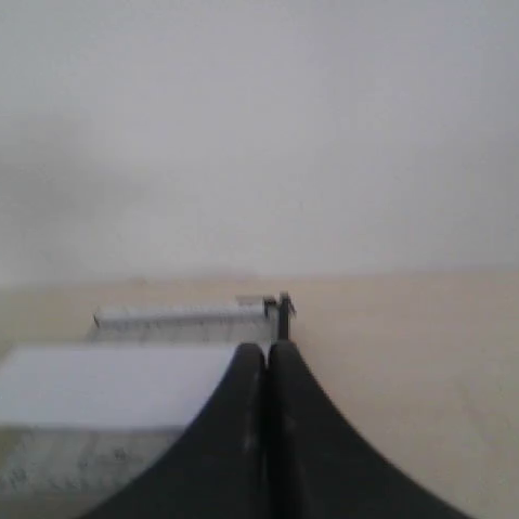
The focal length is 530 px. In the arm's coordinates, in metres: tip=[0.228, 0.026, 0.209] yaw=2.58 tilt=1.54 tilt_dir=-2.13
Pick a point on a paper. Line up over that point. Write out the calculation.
Paper: pixel (88, 384)
Going straight down, the gripper lands: below the image
Error right in the image ≈ -0.159 m
Error up in the image ≈ 0.251 m
Image right, in the arm's axes = (cos(yaw), sin(yaw)) = (cos(2.58), sin(2.58)) = (-0.846, 0.533)
Image up, in the arm's axes = (-sin(yaw), cos(yaw)) = (-0.533, -0.846)
Move = error right × image right + error up × image up = -0.159 × (-0.846, 0.533) + 0.251 × (-0.533, -0.846) = (0.001, -0.297) m
Goal = tip + move = (0.228, 0.026) + (0.001, -0.297) = (0.229, -0.271) m
Length of the move = √(0.001² + (-0.297)²) = 0.297 m
Lined up before moving (within 0.02 m)? 0.297 ≥ 0.02, so no
